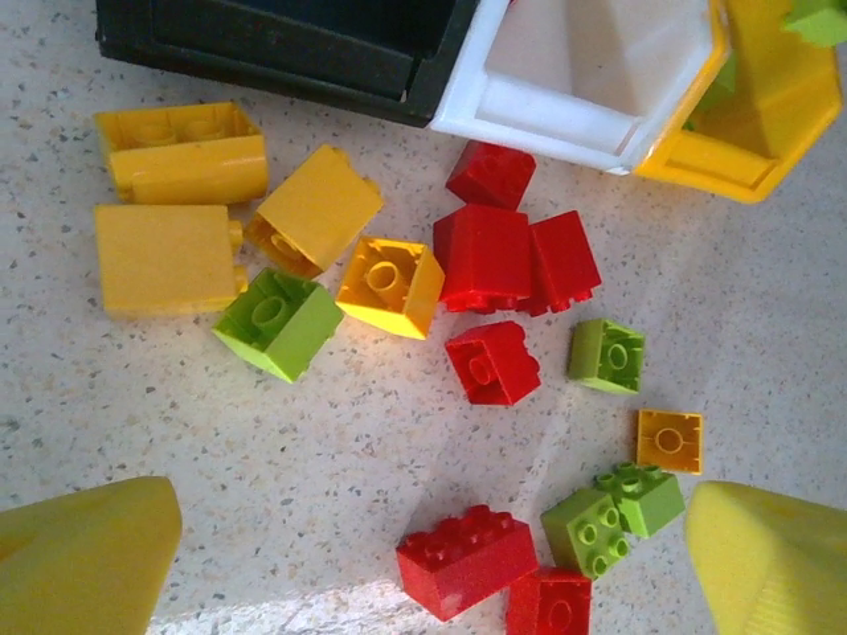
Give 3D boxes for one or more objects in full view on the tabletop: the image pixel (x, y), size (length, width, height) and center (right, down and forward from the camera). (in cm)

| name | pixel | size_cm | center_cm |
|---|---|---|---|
| yellow toy brick | [213, 152] | [4.8, 3.8, 3.7] | [-8.4, -5.6, 17.8] |
| yellow toy brick | [310, 220] | [4.1, 3.1, 3.2] | [-4.4, -3.8, 19.9] |

